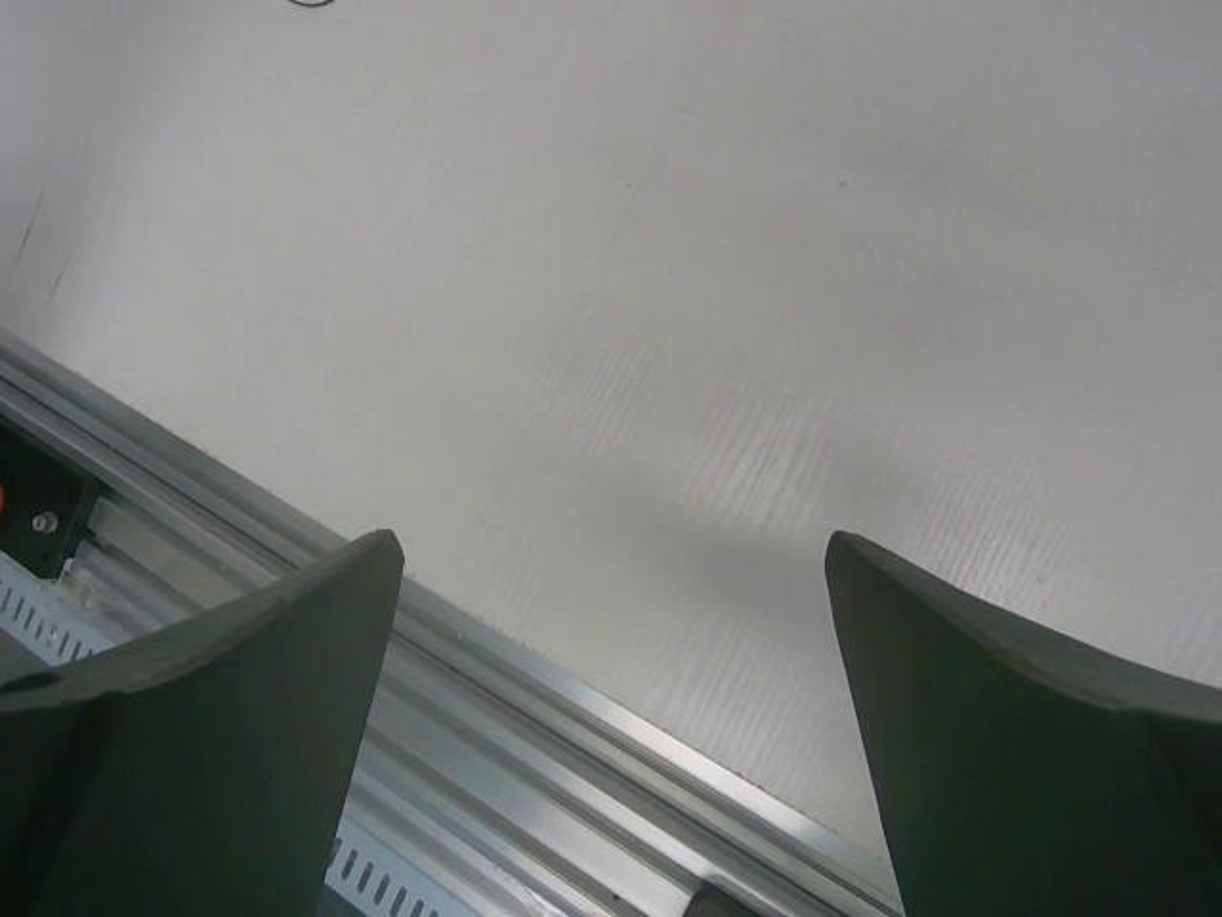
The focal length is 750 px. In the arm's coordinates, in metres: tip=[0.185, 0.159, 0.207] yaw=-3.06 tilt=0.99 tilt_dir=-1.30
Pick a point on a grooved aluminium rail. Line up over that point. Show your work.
Grooved aluminium rail: at (510, 784)
Where the gripper would land: (733, 541)
Offset right in the picture ≈ -0.112 m
Offset up in the picture ≈ -0.118 m
Picture right, in the arm's axes = (cos(yaw), sin(yaw)) = (cos(-3.06), sin(-3.06)) = (-0.997, -0.082)
Picture up, in the arm's axes = (-sin(yaw), cos(yaw)) = (0.082, -0.997)
Move = offset right · picture right + offset up · picture up = -0.112 · (-0.997, -0.082) + (-0.118) · (0.082, -0.997) = (0.102, 0.127) m
Target = tip + move = (0.185, 0.159) + (0.102, 0.127) = (0.287, 0.286) m
Distance to move = √(0.102² + 0.127²) = 0.163 m
Lined up before moving (within 0.02 m)? 0.163 ≥ 0.02, so no
